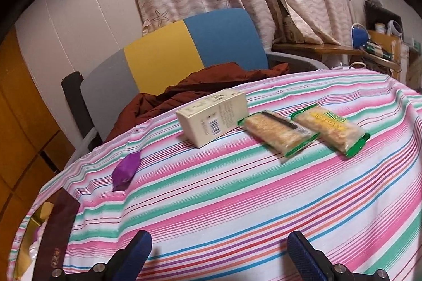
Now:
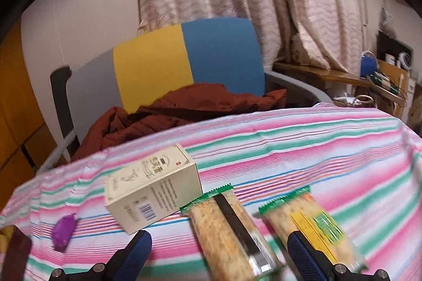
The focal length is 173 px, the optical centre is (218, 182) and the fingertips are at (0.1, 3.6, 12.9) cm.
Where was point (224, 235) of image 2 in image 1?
[274, 124]
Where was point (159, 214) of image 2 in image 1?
[222, 130]
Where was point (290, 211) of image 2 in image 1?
[309, 112]
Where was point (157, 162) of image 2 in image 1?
[217, 96]
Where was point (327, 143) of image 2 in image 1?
[326, 89]
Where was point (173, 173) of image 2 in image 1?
[232, 97]
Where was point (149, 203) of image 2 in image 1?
[216, 119]
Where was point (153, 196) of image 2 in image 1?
[219, 113]
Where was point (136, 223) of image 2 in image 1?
[206, 136]
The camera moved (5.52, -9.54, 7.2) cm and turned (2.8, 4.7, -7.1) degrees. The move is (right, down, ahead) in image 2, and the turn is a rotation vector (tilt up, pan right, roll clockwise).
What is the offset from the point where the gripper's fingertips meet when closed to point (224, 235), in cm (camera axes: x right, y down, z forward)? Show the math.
In image 1: (274, 124)
Lens distortion: too large to triangulate
Estimated depth: about 13.3 cm
Right of the camera = (x - centre x) * depth / focal length = (224 - 218) * 13.3 / 173 = 0.5 cm
Down from the camera = (y - centre y) * depth / focal length = (235 - 182) * 13.3 / 173 = 4.1 cm
Offset = (right, down, depth) - fingertips = (0.5, 4.1, 13.3) - (0.1, 3.6, 12.9) = (0.4, 0.5, 0.4) cm
Between the fingers? yes
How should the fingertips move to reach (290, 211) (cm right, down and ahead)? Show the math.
In image 1: (309, 112)
Lens distortion: too large to triangulate
Estimated depth: about 14.1 cm
Right of the camera: about 6.3 cm
Down from the camera: about 2.5 cm
Offset = (right, down, depth) - fingertips = (6.3, 2.5, 14.1) - (0.1, 3.6, 12.9) = (6.2, -1.1, 1.2) cm
Between the fingers? no
